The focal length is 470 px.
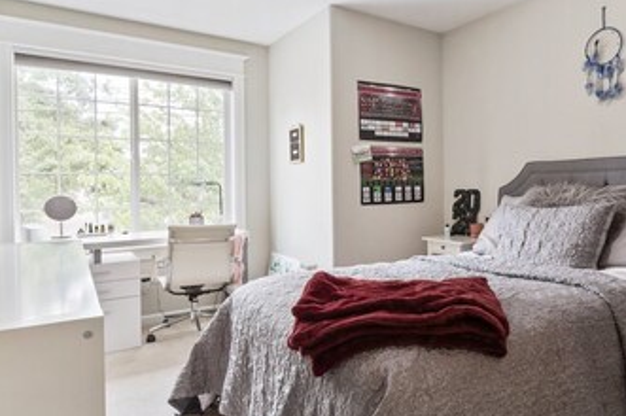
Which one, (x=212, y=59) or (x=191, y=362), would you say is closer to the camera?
(x=191, y=362)

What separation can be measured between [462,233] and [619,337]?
83.4 inches

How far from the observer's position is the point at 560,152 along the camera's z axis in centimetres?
296

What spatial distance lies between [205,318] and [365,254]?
4.99ft

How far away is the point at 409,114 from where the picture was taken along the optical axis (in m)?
3.93

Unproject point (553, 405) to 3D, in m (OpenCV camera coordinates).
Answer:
(0.75, 0.62, 1.35)

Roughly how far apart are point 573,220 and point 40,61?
4.08m

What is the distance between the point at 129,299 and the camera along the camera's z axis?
12.6 ft

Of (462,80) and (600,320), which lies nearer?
(600,320)

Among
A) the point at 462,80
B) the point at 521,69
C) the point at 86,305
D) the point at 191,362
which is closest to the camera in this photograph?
the point at 86,305

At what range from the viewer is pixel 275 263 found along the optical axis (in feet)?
15.3

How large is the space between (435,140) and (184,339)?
2.58 meters

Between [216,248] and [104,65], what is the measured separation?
1.81 m

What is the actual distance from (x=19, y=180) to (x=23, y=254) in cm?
241

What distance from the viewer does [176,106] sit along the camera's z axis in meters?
4.70

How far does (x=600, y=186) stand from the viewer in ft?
8.46

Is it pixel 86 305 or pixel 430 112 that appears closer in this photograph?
pixel 86 305

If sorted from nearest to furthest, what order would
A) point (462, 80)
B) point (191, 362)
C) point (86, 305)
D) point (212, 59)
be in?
point (86, 305)
point (191, 362)
point (462, 80)
point (212, 59)

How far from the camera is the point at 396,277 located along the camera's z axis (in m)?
2.21

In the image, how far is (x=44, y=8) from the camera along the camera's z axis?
13.4 ft

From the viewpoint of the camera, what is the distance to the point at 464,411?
47.8 inches

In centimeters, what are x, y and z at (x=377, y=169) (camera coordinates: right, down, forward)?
(55, -32, 381)

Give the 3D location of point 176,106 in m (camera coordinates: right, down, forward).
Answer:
(-1.15, -0.92, 4.70)
